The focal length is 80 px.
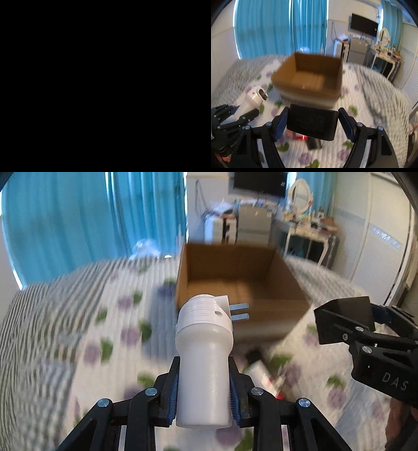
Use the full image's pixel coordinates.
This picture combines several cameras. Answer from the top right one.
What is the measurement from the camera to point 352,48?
4.525ft

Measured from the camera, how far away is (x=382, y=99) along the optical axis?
25.6 cm

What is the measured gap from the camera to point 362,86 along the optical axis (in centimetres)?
34.8

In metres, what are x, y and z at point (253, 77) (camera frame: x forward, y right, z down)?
(0.342, -0.331, -0.052)

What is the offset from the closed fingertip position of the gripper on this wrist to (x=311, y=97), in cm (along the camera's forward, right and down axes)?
(9.9, -0.9, -0.7)

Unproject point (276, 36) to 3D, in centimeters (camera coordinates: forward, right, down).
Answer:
(122.5, -75.3, -99.5)

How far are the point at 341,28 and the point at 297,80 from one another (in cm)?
185.9

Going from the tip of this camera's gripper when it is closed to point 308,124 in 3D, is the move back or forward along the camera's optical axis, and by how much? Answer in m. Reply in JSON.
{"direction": "back", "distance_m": 0.045}

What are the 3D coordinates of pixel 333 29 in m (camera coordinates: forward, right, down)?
(1.507, 0.465, -1.356)

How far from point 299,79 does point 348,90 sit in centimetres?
22.9

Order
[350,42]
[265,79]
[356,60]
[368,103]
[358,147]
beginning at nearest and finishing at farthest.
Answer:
[358,147]
[368,103]
[265,79]
[350,42]
[356,60]

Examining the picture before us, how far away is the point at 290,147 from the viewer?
0.617 feet

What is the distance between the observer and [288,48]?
6.064ft

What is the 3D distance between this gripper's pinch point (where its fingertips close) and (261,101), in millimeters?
113

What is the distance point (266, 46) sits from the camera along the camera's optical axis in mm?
1060

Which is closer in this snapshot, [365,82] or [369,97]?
[369,97]

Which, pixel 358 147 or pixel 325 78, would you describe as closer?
pixel 358 147

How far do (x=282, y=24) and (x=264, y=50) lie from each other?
777mm

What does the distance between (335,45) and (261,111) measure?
5.971ft

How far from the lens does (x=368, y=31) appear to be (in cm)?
120.6

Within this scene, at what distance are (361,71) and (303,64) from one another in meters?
0.334

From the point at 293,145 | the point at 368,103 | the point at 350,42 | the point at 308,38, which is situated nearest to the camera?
the point at 293,145

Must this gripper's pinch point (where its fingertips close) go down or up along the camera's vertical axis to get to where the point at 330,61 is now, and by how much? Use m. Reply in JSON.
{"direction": "up", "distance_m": 0.144}

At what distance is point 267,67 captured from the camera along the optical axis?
416mm

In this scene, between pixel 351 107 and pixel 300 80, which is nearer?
pixel 351 107

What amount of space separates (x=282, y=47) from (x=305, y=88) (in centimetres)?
177.7

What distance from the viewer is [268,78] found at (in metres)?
0.358
